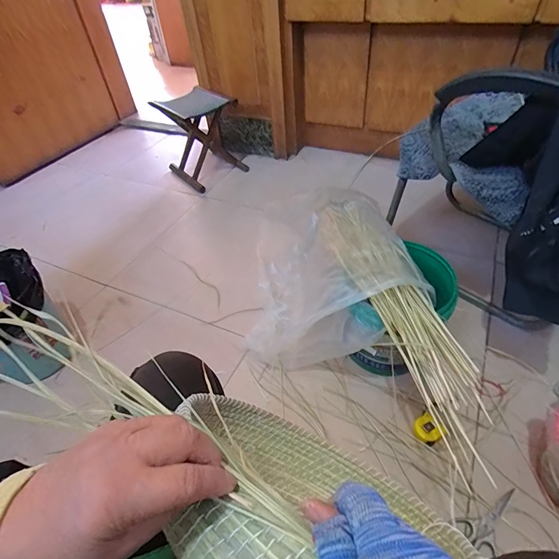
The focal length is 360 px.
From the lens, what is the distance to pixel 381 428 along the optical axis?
0.852m

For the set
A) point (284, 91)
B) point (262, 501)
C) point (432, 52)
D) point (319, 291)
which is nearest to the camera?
point (262, 501)

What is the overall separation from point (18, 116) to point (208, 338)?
5.916 ft

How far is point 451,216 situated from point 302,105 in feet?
2.894

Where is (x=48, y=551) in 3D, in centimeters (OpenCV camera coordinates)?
(-11.7, 13.7, 18.0)

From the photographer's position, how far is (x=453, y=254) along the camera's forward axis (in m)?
1.243

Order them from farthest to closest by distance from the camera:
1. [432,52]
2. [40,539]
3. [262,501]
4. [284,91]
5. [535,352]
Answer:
[284,91], [432,52], [535,352], [262,501], [40,539]

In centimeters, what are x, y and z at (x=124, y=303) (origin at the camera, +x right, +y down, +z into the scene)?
(-53.6, 8.2, 123.0)

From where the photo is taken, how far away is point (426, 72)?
4.738 ft

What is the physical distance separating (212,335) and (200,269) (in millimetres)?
313

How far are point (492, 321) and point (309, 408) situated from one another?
59.5cm

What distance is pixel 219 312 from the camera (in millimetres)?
1152

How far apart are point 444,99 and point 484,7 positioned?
768 mm

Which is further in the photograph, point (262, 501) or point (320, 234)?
point (320, 234)

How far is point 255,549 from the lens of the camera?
22.3cm

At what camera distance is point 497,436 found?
2.742 feet

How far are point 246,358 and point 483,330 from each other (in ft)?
2.214

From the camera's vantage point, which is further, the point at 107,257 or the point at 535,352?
the point at 107,257

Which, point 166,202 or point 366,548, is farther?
point 166,202

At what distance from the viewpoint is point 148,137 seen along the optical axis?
222.6 cm

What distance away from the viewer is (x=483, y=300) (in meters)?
1.093

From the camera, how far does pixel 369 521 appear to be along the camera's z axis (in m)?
0.197

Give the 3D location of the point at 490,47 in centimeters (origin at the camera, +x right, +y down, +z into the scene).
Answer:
(79.8, -87.5, 134.6)
